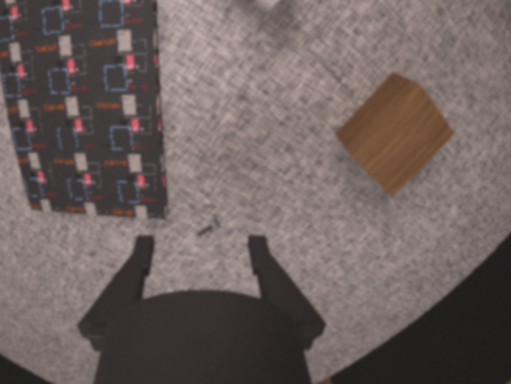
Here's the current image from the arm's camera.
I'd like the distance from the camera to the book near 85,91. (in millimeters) Approximately 242 mm
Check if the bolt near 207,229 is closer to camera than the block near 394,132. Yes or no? No
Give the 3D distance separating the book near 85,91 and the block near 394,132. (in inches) Approximately 10.0 in
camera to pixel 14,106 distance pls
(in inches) Approximately 9.5 in
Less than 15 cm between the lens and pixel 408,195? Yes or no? No
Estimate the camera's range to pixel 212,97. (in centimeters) Approximately 26.5 cm
